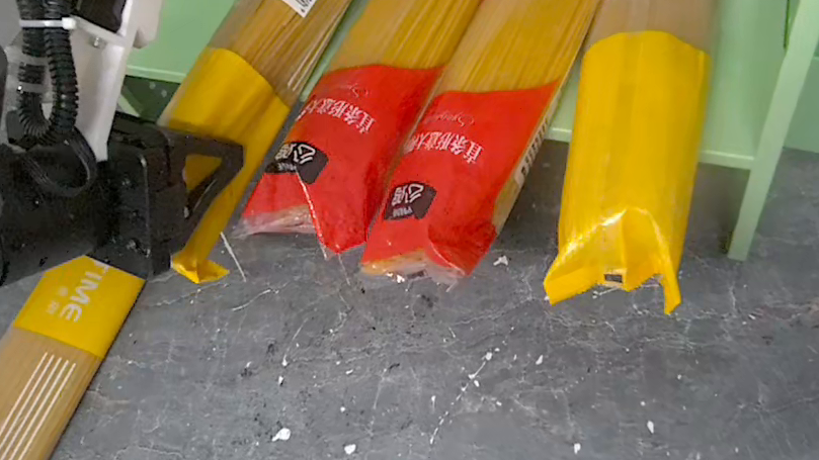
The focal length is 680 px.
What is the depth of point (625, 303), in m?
0.49
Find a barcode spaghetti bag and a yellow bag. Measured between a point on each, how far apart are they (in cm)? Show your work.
Barcode spaghetti bag: pixel (475, 142), depth ≈ 38.0 cm
Yellow bag: pixel (643, 70), depth ≈ 38.8 cm
Offset across the image ≈ 10.3 cm
Depth offset = 38.8 - 38.0 = 0.8 cm
Distance = √(offset across the image² + depth offset²) = √(10.3² + 0.8²) = 10.3 cm
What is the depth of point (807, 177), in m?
0.53
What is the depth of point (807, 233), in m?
0.50
